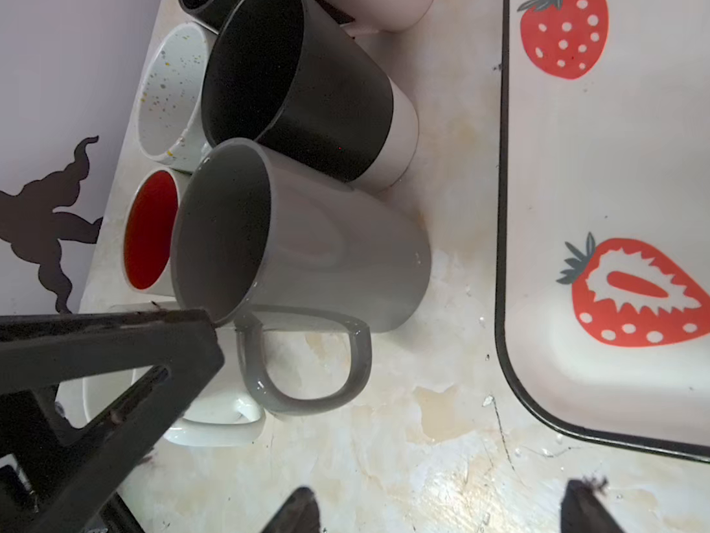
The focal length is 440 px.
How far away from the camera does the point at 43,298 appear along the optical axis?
0.675m

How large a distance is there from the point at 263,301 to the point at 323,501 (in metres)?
0.169

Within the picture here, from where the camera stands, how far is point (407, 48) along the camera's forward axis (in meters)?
0.299

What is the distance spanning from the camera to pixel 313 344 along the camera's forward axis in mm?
324

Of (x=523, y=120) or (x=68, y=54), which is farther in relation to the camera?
(x=68, y=54)

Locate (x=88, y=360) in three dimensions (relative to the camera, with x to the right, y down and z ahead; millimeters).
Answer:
(-71, 24, 136)

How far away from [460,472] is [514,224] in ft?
0.417

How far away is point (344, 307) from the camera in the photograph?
0.724 feet

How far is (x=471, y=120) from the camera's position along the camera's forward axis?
0.833 ft

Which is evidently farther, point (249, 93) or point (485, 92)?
point (249, 93)

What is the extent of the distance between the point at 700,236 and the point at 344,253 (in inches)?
6.19

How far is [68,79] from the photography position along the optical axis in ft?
2.075

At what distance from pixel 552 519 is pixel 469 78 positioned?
23.2 cm

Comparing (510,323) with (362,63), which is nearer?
(510,323)

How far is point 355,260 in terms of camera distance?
21.5 cm

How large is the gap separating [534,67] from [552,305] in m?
0.121

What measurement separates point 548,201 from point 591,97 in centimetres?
5.4

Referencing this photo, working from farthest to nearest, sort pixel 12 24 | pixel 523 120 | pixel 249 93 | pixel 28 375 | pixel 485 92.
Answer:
pixel 12 24 > pixel 249 93 > pixel 485 92 > pixel 523 120 > pixel 28 375

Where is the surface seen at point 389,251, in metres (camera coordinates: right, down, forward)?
(0.020, -0.008, 0.232)

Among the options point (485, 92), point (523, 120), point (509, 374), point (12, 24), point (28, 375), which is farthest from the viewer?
point (12, 24)

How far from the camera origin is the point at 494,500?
0.703ft

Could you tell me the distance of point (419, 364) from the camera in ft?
0.846

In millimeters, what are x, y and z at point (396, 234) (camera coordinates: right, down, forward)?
(24, -17, 240)
